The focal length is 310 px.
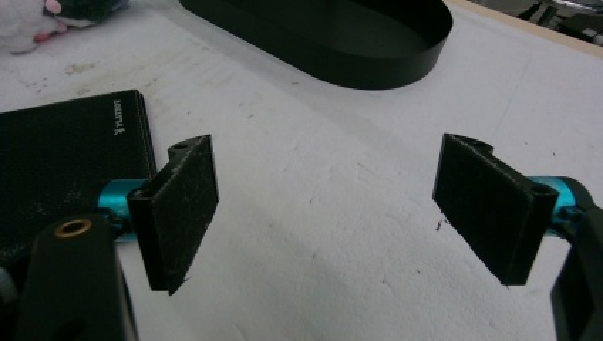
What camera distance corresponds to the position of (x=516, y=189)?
77mm

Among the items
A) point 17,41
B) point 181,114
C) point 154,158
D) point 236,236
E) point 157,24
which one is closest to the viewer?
point 236,236

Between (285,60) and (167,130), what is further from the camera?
(285,60)

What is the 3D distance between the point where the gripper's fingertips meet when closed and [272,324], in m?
0.074

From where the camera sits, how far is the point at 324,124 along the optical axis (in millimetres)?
221

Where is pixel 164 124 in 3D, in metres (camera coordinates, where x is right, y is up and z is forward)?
(-0.094, 0.032, 0.212)

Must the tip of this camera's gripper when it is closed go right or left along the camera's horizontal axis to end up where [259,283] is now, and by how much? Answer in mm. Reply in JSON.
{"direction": "left", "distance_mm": 29}

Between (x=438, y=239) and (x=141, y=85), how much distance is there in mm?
233

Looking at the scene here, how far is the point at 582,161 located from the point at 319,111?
187mm

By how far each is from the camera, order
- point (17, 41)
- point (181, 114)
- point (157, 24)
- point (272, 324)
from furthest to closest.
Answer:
point (157, 24) → point (17, 41) → point (181, 114) → point (272, 324)

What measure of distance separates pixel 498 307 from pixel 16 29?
1.220ft

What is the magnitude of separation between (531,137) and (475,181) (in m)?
0.180

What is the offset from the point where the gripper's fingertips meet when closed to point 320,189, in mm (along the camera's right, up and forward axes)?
(3, -5, 75)

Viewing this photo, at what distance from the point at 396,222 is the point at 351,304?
5.4 cm

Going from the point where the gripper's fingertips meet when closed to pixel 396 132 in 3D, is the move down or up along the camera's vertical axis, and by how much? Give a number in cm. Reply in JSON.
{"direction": "up", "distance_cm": 3.3}

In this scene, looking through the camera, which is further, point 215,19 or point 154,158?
point 215,19

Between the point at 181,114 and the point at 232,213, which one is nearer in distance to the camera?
the point at 232,213

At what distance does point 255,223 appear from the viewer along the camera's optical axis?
0.563 ft

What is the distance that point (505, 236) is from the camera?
0.265ft

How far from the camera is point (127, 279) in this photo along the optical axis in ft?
0.492

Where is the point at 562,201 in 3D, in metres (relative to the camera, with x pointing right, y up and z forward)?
(0.068, -0.008, 0.079)

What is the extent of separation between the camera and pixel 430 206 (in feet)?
0.606

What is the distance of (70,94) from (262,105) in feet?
0.463

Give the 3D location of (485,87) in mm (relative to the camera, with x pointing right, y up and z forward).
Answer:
(156, 70, 259)

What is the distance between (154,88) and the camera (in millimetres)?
234

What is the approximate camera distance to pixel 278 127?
0.217 meters

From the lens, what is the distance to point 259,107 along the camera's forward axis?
0.228 m
